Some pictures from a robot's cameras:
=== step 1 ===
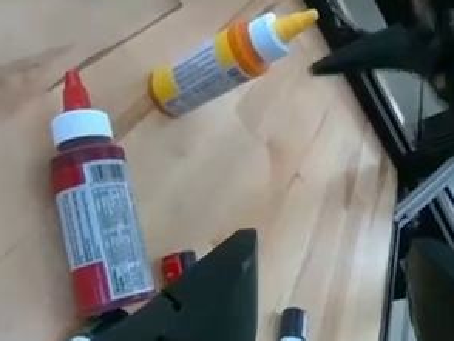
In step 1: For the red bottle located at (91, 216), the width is 3 cm.
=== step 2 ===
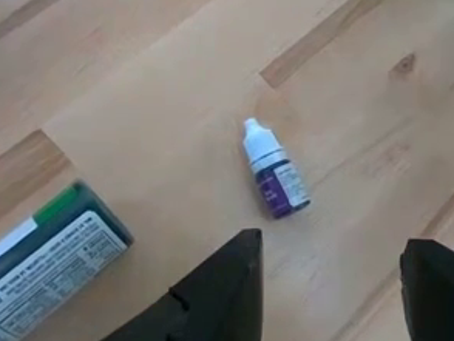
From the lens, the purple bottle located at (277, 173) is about 23 cm away.
